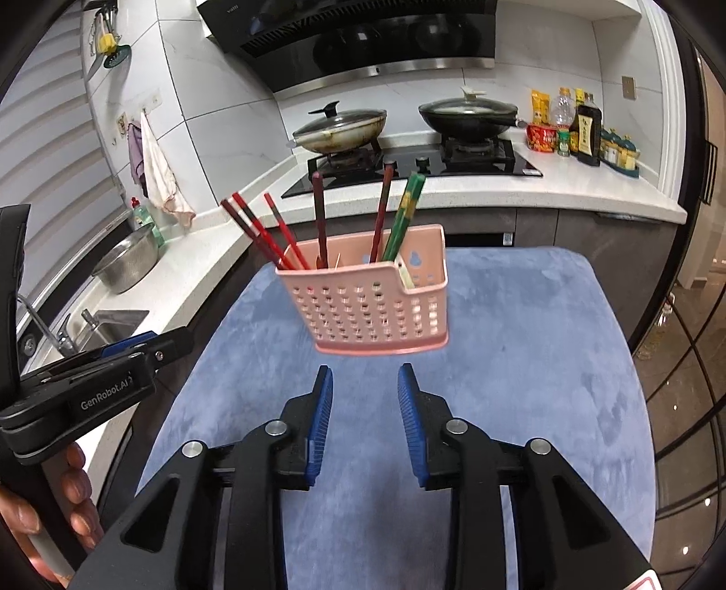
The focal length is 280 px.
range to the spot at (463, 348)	0.35 m
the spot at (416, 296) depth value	0.30 m
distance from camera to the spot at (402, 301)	0.30 m
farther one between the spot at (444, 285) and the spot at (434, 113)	the spot at (434, 113)
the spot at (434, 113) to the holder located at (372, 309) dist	0.68 m
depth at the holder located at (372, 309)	0.31 m
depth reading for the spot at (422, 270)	0.34 m
